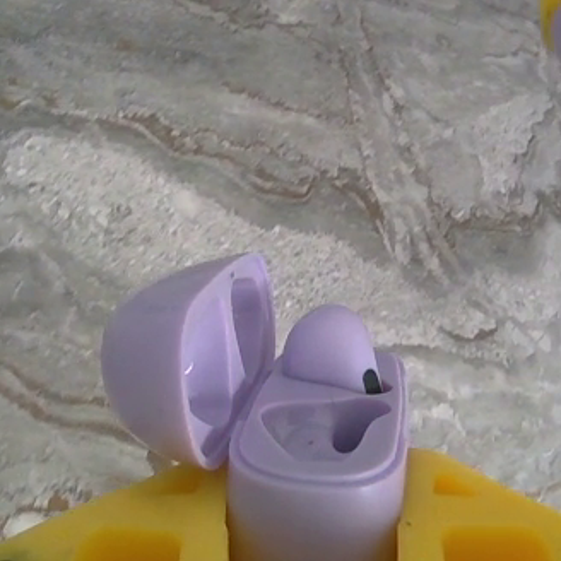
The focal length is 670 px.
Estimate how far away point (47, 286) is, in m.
0.206
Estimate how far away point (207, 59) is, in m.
0.298
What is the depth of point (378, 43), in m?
0.388
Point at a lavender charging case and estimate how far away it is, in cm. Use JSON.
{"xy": [307, 423], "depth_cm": 8.3}
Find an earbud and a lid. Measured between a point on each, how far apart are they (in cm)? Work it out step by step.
Earbud: at (330, 349), depth ~ 9.0 cm
Lid: at (188, 344), depth ~ 7.4 cm
Gap in the image plane ~ 1.7 cm
Depth gap = 9.0 - 7.4 = 1.6 cm
Straight-line distance = sqrt(gap in the image plane**2 + depth gap**2) = sqrt(1.7**2 + 1.6**2) = 2.3 cm
